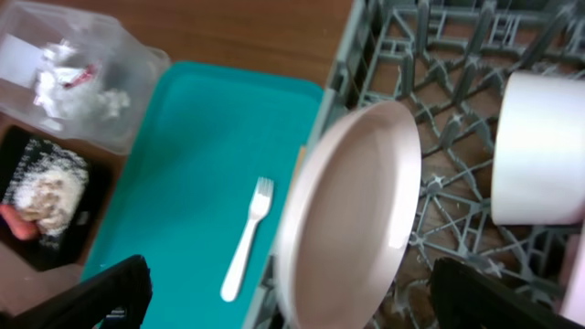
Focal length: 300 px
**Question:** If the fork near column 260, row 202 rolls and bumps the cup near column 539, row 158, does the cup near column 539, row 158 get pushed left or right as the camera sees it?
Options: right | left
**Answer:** right

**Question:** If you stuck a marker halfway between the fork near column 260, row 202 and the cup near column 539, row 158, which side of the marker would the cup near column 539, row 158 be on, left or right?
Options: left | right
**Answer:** right

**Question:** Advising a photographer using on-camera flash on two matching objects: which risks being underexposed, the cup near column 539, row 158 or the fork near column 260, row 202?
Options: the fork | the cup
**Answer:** the fork

